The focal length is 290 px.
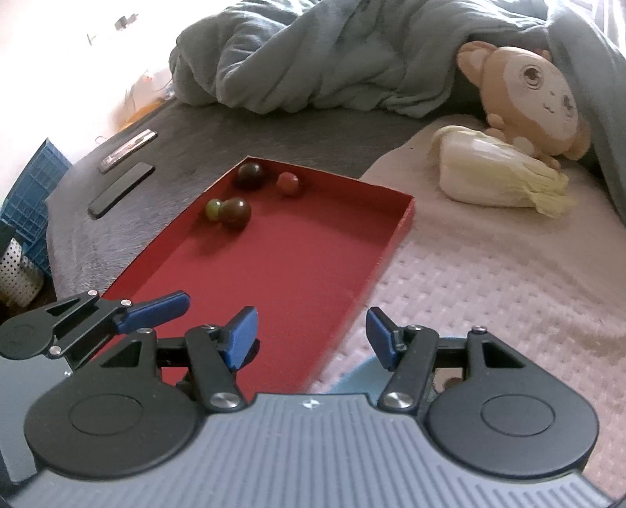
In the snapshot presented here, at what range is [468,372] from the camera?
67 millimetres

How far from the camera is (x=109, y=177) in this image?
19.91 inches

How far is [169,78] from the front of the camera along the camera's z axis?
4.097 feet

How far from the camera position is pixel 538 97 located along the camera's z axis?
26.1cm

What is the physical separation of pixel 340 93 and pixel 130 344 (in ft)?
1.66

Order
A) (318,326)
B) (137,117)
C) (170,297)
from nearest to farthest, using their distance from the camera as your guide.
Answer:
(170,297)
(318,326)
(137,117)

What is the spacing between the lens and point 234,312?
0.873 feet

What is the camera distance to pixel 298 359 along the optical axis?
226mm

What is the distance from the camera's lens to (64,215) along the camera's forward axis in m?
0.46

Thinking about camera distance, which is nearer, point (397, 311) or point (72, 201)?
point (397, 311)

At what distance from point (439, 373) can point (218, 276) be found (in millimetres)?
228

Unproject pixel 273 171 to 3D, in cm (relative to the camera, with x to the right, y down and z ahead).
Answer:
(-5.3, -9.6, 37.2)

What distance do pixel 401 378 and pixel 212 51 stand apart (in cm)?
60.8

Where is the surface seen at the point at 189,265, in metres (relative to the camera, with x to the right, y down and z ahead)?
(-0.142, 0.022, 0.313)

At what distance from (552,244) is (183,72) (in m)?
0.75

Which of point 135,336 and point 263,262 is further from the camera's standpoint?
point 263,262

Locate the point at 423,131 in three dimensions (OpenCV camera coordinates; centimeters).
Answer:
(17.0, -17.9, 41.4)

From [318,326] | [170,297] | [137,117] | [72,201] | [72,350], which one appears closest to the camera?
[72,350]

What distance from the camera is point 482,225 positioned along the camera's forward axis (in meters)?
0.28

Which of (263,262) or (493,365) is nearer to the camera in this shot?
(493,365)

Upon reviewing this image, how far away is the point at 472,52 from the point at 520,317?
0.35m

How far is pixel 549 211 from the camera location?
25.4cm

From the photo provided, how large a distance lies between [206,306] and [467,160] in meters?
0.31
